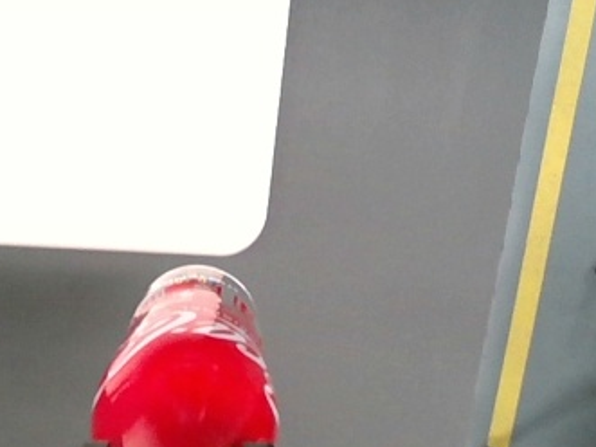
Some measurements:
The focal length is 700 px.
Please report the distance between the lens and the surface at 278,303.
571mm or so.
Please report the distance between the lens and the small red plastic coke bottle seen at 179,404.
153mm or so.
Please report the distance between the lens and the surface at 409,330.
617mm or so.
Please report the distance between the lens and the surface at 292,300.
575mm or so.
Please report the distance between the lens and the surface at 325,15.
534mm or so.
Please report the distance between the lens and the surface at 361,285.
593mm or so.
